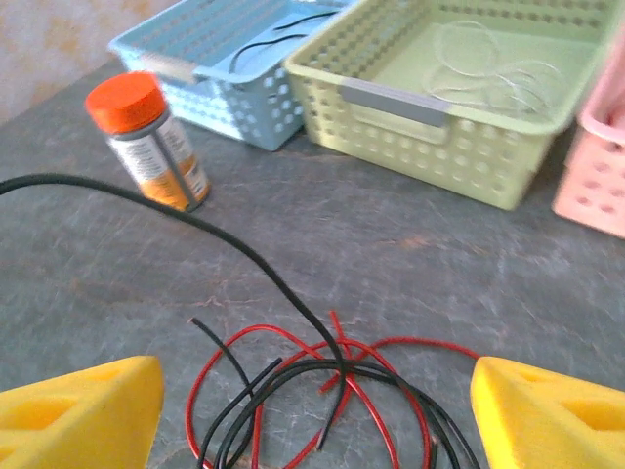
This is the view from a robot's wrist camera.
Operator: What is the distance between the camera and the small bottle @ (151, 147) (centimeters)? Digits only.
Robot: 27.9
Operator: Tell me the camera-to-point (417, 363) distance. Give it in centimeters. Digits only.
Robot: 22.6
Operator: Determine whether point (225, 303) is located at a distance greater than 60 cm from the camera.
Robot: No.
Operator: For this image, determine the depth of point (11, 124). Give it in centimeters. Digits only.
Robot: 49.1
